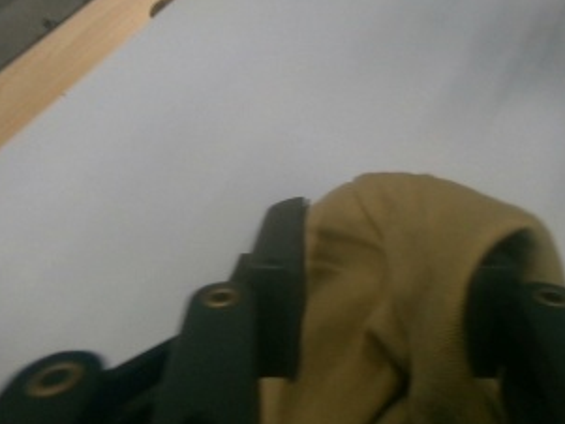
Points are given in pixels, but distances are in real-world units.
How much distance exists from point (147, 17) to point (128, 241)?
10.00 inches

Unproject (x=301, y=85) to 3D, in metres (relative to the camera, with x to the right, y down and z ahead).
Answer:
(0.017, -0.107, 0.343)

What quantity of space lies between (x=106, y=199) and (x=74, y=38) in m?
0.209

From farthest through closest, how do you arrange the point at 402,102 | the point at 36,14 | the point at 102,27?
the point at 36,14 → the point at 102,27 → the point at 402,102

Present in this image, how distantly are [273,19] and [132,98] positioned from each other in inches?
5.78

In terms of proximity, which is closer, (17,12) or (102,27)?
(102,27)

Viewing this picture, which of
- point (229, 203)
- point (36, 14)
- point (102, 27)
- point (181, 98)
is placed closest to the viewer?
point (229, 203)

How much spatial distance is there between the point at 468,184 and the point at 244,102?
0.618 ft

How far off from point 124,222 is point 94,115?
0.106 meters

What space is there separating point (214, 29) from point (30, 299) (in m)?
0.267

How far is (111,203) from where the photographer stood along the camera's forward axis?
0.309 metres

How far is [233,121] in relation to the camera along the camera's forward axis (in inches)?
13.08

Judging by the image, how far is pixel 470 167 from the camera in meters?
0.293

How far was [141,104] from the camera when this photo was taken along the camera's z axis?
0.348 metres

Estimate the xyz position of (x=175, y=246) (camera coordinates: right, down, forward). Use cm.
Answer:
(-7.3, 2.4, 28.8)

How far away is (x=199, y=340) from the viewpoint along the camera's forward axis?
63 mm

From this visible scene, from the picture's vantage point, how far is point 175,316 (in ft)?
0.876

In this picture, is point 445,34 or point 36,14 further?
point 36,14

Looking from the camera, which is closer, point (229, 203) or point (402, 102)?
point (229, 203)

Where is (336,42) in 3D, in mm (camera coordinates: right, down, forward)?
(49, -153, 361)

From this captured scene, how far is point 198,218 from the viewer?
0.296 metres

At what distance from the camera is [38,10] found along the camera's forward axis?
135.5 cm

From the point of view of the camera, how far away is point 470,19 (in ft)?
1.184
